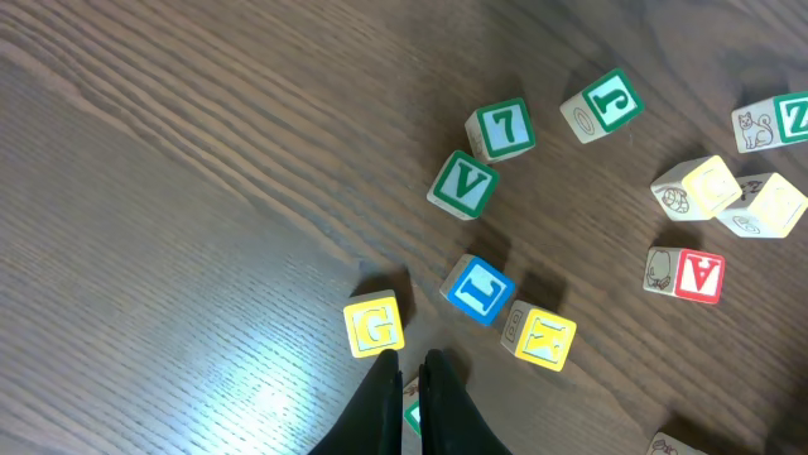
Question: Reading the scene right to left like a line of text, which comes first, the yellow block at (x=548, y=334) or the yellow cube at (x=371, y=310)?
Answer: the yellow block

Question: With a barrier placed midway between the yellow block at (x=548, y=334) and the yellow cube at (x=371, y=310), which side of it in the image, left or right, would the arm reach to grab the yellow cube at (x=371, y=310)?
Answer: left

